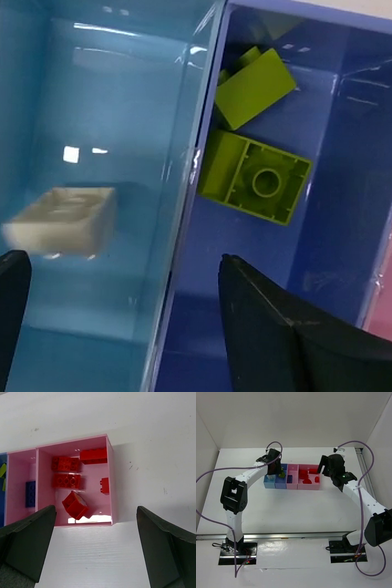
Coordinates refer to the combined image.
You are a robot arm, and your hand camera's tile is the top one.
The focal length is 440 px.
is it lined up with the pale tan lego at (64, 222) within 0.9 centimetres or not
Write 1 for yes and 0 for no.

0

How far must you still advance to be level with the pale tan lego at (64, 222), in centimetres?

approximately 1.8 centimetres

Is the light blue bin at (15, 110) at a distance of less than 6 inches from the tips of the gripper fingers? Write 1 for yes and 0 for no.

1

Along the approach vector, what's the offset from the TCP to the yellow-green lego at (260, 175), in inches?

approximately 2.3 inches

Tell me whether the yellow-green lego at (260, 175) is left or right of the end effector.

right

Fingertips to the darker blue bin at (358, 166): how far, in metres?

approximately 0.108 metres

